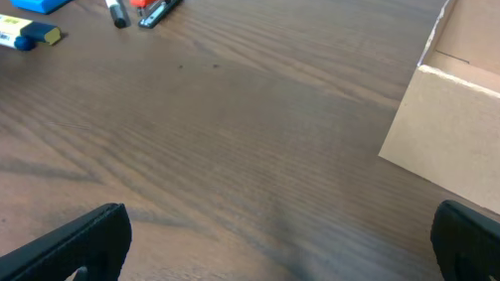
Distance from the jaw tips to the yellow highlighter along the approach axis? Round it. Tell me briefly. About 29 cm along the axis.
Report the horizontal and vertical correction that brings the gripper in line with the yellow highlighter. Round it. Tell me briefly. 27 cm to the left and 0 cm up.
